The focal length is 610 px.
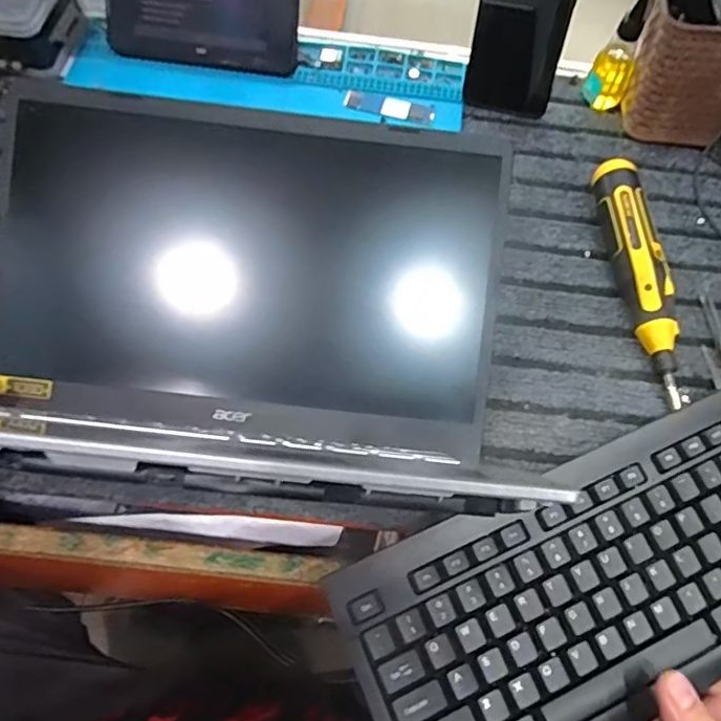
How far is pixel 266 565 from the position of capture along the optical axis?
0.376 m

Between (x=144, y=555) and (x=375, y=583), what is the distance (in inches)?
5.72

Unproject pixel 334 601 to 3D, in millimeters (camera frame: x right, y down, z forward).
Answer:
(-13, 136, 342)

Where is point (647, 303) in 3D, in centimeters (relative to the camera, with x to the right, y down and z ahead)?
(20.9, -4.1, 42.2)

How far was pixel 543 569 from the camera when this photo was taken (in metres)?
0.343

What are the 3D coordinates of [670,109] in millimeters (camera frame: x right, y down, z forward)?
(261, -209, 492)

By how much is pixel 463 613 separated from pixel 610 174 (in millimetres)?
343

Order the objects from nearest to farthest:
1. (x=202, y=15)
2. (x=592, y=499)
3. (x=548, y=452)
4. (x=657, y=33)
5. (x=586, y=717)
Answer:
1. (x=586, y=717)
2. (x=592, y=499)
3. (x=548, y=452)
4. (x=657, y=33)
5. (x=202, y=15)

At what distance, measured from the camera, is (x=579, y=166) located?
1.683 feet

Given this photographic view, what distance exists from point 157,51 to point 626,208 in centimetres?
42.5

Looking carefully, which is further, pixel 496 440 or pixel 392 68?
pixel 392 68

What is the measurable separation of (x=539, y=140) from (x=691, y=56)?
0.130 m

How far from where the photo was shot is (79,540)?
0.387m

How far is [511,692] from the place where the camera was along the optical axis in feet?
1.054

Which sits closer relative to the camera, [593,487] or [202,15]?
[593,487]

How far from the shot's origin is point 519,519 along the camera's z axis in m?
0.354

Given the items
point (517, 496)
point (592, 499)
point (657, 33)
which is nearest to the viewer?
point (517, 496)

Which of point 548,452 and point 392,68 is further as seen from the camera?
point 392,68

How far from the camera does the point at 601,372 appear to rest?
0.425 m

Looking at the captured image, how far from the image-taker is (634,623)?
331mm

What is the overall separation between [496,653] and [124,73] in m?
0.563

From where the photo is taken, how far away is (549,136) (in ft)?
1.735

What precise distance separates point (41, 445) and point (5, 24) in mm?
492
